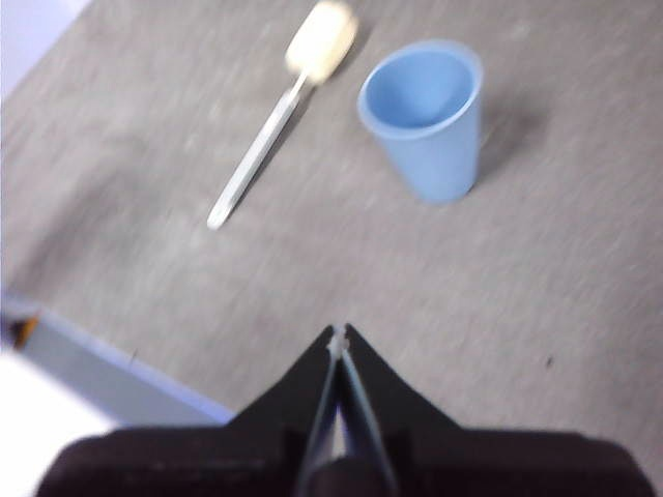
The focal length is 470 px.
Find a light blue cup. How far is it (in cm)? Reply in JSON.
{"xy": [418, 103], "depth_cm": 37.0}
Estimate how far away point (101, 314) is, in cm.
47.1
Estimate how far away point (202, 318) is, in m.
0.42
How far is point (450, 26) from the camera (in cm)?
48.9
